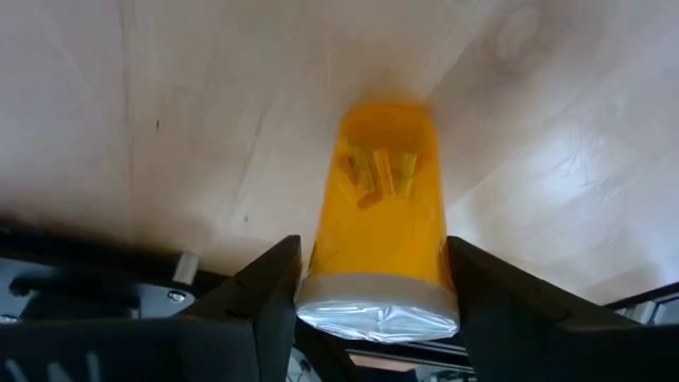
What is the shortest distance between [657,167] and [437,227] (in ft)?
0.353

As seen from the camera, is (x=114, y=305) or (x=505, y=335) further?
(x=114, y=305)

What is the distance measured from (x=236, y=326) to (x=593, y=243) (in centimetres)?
19.5

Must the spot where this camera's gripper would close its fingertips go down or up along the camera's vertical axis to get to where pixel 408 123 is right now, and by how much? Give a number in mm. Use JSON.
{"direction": "up", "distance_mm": 42}

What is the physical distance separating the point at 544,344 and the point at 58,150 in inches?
6.74

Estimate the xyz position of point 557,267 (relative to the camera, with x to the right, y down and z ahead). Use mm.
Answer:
(127, 44, 202)

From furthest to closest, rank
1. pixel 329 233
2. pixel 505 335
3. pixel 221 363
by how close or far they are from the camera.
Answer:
pixel 329 233 → pixel 505 335 → pixel 221 363

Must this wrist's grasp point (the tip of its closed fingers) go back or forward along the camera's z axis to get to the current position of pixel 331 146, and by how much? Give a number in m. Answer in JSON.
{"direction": "forward", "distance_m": 0.021}

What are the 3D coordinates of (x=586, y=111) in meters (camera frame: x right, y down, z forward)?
(0.082, -0.028, 0.114)

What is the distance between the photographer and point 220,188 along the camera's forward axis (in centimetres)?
15.1

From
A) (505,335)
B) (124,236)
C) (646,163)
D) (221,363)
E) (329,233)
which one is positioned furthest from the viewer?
(124,236)

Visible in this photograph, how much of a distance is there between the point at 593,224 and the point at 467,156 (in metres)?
0.086

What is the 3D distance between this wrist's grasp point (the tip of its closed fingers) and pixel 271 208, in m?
0.069

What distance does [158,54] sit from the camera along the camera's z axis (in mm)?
102

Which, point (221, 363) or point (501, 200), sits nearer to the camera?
point (221, 363)

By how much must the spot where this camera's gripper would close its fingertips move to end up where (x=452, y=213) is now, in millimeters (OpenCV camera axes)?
(42, -10, 52)

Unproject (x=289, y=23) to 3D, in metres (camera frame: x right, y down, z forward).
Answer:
(-0.015, -0.047, 0.095)

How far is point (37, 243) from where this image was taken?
19.1 centimetres

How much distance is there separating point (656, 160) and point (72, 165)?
233 millimetres

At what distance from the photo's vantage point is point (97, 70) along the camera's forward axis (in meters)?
0.107

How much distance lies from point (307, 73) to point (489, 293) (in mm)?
80

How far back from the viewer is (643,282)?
0.216 m

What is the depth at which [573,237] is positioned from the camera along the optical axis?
0.175 metres

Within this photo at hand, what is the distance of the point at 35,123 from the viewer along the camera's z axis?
4.90 inches

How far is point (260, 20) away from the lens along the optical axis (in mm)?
94

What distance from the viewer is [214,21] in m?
0.094

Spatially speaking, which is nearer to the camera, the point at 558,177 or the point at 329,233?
the point at 329,233
